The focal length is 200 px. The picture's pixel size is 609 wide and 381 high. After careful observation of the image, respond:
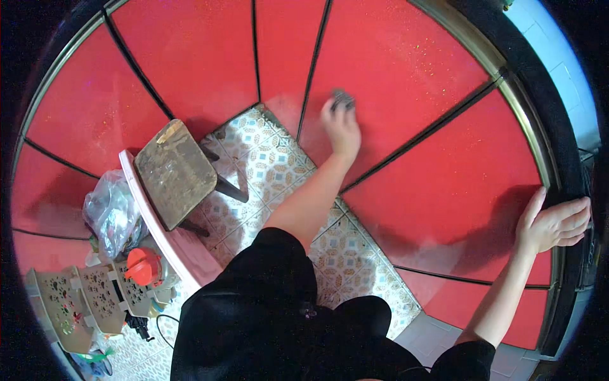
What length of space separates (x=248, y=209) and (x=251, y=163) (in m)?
0.21

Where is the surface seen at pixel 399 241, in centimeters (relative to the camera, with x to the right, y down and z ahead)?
(40.6, 21.3, 77.9)

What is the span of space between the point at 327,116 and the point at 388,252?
0.69 m

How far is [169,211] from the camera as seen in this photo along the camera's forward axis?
425 mm

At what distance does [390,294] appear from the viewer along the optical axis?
829 millimetres

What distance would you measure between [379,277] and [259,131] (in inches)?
36.29

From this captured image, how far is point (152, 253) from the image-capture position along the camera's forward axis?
1.448 feet

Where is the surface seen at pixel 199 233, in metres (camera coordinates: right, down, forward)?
(-0.488, 0.181, 0.768)

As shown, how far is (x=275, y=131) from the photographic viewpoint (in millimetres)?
902

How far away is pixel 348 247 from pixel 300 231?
1.954 feet

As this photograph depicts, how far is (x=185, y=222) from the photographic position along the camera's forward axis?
29.82 inches

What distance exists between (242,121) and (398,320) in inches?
52.37

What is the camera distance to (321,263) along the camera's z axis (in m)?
0.83

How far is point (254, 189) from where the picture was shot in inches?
33.13

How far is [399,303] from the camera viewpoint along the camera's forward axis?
825mm

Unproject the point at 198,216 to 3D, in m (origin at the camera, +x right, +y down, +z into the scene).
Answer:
(-0.493, 0.104, 0.780)

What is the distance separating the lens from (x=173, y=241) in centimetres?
43.2
